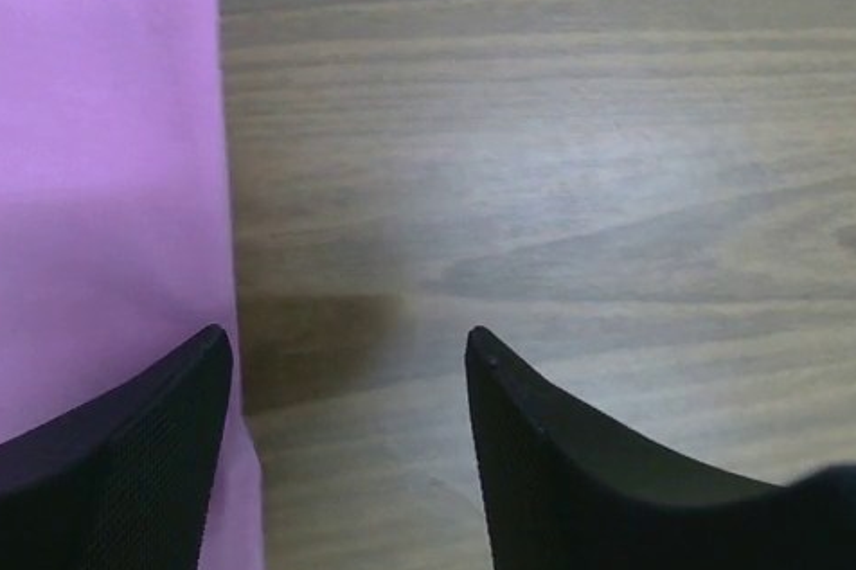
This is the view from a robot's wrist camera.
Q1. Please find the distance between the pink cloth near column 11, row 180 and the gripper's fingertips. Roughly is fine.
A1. Roughly 75 mm.

